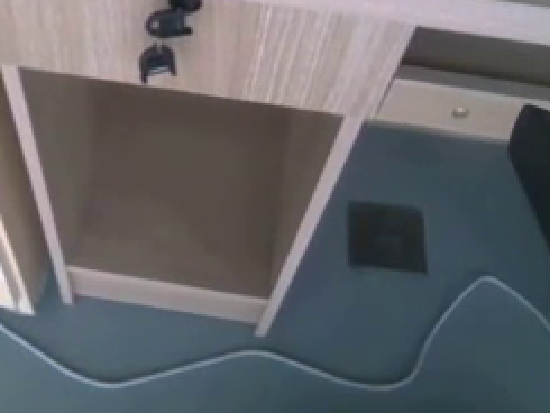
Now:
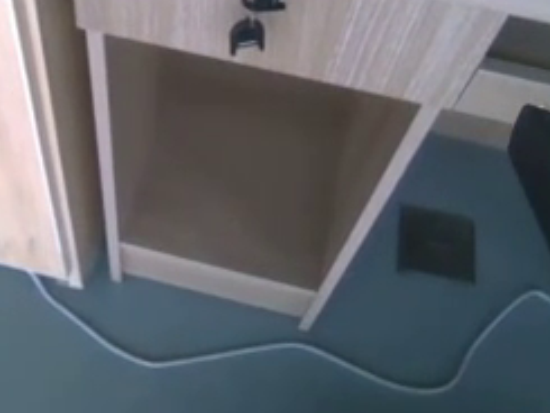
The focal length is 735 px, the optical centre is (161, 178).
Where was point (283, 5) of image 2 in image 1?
[190, 30]
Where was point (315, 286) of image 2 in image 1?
[266, 293]
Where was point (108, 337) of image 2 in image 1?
[64, 362]
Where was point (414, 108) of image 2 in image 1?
[337, 120]
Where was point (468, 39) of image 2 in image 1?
[379, 51]
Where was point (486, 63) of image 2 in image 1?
[400, 73]
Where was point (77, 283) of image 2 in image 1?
[28, 310]
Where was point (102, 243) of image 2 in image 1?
[48, 268]
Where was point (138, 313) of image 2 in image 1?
[92, 334]
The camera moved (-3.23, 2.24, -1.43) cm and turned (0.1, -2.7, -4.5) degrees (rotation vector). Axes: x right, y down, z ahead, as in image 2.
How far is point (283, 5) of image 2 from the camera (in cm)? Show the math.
In image 1: (190, 30)
Lens distortion: small
Corrected for the turn = (190, 30) rotated by (-0.1, 2.7, 4.5) degrees = (236, 35)
Parallax in x = 236 − 283 = -47 px
Pixels from centre = 236 − 161 = 75 px
Depth = (focal length × move right − pixels from centre × move ahead) / parallax = (735 × (-3.23) − 75 × (-1.43)) / (-47) = (-2374.05 − (-107.25)) / (-47) = -2266.8 / (-47) = 48.2 cm
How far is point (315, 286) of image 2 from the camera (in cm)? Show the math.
In image 1: (266, 293)
Lens distortion: small
Corrected for the turn = (266, 293) rotated by (-0.1, 2.7, 4.5) degrees = (292, 305)
Parallax in x = 292 − 315 = -23 px
Pixels from centre = 292 − 161 = 131 px
Depth = (focal length × move right − pixels from centre × move ahead) / parallax = (735 × (-3.23) − 131 × (-1.43)) / (-23) = (-2374.05 − (-187.33)) / (-23) = -2186.72 / (-23) = 95.1 cm
